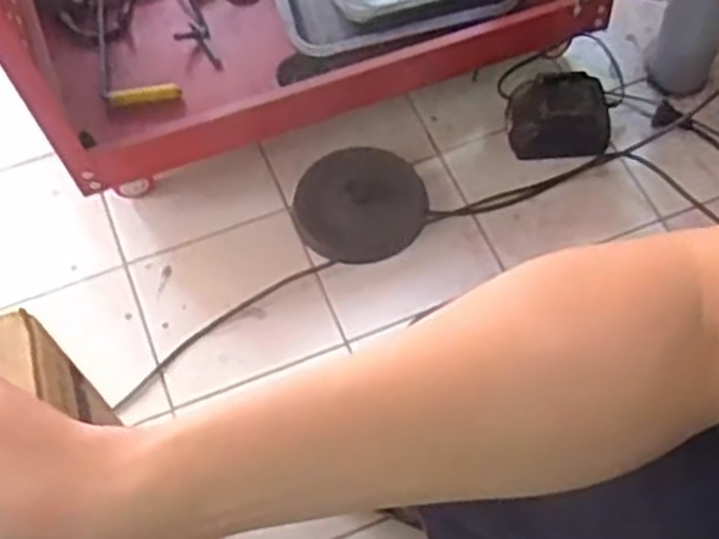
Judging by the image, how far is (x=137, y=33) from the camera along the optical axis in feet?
3.59

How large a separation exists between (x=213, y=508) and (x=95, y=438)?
0.145 feet

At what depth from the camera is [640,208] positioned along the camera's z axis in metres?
0.98

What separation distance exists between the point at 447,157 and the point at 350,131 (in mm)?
122

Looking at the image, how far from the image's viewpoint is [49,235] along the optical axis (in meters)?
1.05

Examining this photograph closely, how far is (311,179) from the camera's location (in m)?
1.04

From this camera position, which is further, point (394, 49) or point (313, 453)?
point (394, 49)

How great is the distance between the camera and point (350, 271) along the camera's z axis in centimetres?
98.4

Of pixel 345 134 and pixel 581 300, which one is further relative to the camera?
pixel 345 134

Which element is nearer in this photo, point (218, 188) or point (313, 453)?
point (313, 453)

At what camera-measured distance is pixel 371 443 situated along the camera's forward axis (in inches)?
11.83

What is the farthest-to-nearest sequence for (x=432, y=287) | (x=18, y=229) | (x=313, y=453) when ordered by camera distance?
(x=18, y=229) → (x=432, y=287) → (x=313, y=453)

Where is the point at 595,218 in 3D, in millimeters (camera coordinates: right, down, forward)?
(275, -58, 981)

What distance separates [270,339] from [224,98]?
0.977 ft

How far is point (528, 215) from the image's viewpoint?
97.9 centimetres

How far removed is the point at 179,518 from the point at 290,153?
31.87 inches

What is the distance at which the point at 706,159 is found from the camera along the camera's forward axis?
0.99 metres

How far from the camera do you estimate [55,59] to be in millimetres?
1059

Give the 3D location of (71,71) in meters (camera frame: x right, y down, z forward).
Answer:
(-0.328, -0.224, 1.049)

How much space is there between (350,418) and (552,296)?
92mm

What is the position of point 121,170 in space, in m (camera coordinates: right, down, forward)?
(-0.254, -0.103, 0.968)

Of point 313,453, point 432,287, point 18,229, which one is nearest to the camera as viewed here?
point 313,453

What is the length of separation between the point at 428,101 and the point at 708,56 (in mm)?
352
